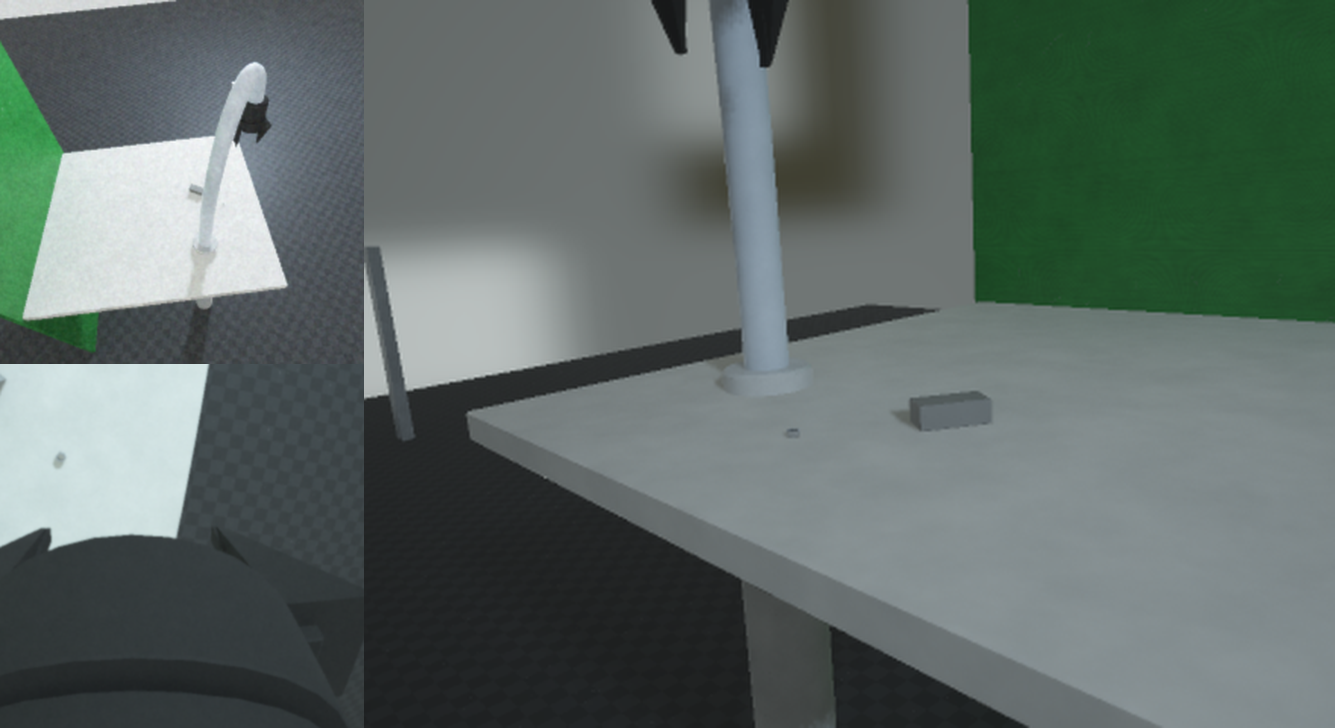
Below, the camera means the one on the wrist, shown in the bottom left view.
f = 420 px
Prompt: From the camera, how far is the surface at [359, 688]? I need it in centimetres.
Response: Approximately 173.1 cm.

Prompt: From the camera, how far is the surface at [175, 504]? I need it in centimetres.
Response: Approximately 45.0 cm.

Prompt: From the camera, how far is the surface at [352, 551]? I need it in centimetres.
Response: Approximately 138.4 cm.

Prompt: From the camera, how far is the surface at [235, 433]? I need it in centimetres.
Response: Approximately 115.2 cm.

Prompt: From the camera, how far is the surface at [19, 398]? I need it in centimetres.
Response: Approximately 37.7 cm.

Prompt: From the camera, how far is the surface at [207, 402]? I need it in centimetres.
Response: Approximately 110.3 cm.

